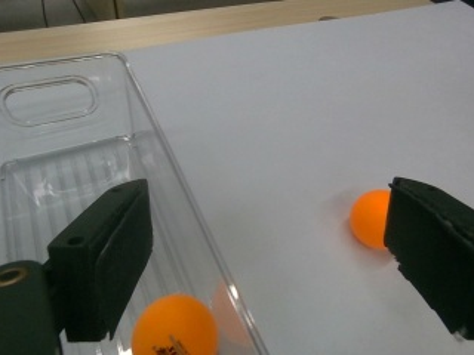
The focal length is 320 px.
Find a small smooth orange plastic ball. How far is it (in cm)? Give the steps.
Position in the image: (369, 212)
Edge pixels: (366, 244), (371, 191)
Size in pixels = √((371 − 366)² + (244 − 191)²) = 53 px
Real size ≈ 3.5 cm
Depth = focal length × real size / size in pixels = 320 × 3.5 / 53 = 21.1 cm
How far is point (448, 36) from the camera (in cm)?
44.4
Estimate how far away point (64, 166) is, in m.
0.23
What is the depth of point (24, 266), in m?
0.06
